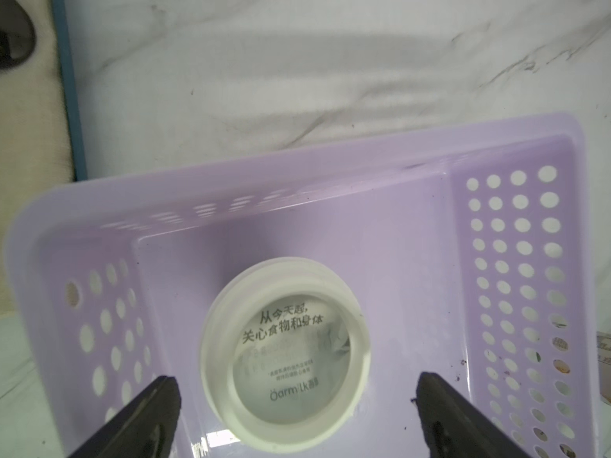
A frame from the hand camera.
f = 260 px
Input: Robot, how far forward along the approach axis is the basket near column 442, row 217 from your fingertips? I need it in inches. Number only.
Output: 5.2
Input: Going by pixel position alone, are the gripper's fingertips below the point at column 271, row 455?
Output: no
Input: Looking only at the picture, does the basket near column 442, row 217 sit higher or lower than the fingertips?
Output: higher
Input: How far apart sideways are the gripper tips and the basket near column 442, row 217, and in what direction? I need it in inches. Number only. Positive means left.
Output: -4.9
